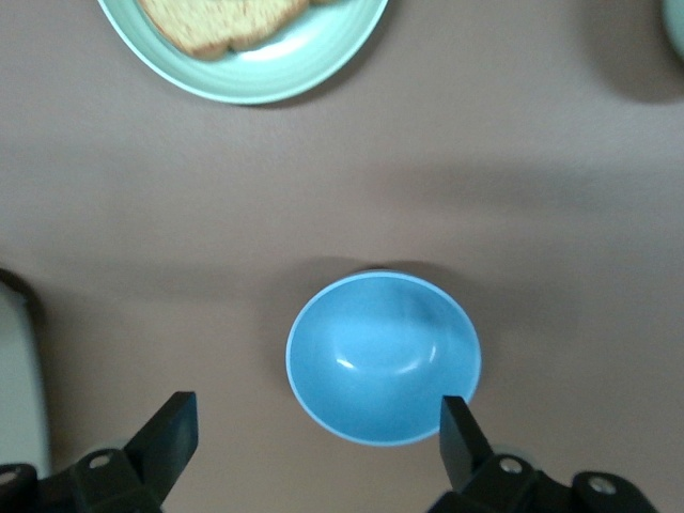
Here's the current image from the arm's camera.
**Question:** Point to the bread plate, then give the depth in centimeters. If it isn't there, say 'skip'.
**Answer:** (258, 65), 28.4 cm

